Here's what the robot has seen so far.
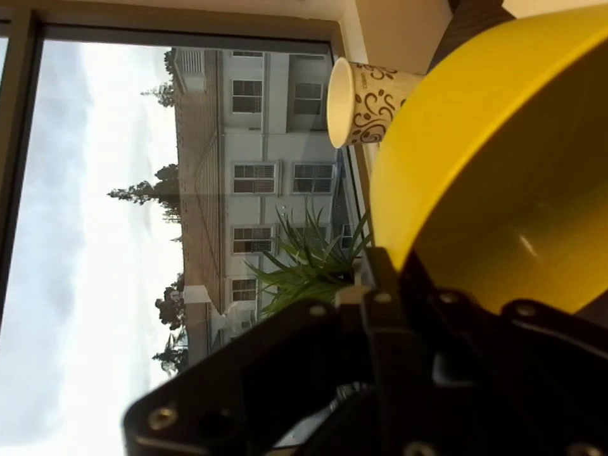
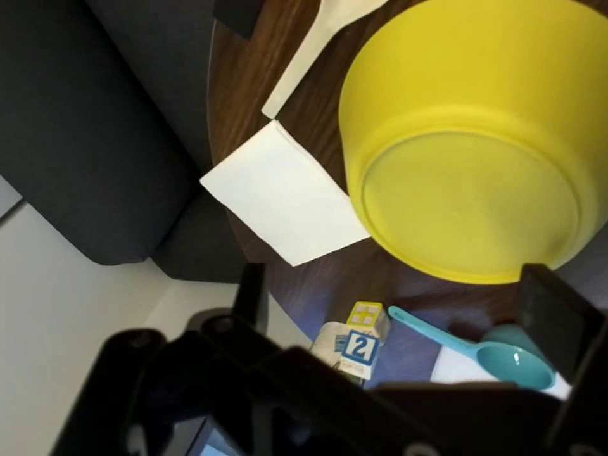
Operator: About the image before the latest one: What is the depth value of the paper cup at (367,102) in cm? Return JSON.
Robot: {"estimate_cm": 43}
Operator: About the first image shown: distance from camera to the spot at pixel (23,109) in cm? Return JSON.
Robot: {"estimate_cm": 129}
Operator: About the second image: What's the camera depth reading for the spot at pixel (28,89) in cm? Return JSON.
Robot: {"estimate_cm": 113}
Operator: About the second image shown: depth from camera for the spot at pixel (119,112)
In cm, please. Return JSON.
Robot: {"estimate_cm": 130}
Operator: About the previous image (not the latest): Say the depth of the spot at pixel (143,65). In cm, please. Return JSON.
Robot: {"estimate_cm": 143}
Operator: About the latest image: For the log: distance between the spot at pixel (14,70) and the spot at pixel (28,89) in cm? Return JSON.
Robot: {"estimate_cm": 5}
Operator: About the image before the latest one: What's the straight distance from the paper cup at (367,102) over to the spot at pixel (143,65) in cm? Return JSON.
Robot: {"estimate_cm": 121}
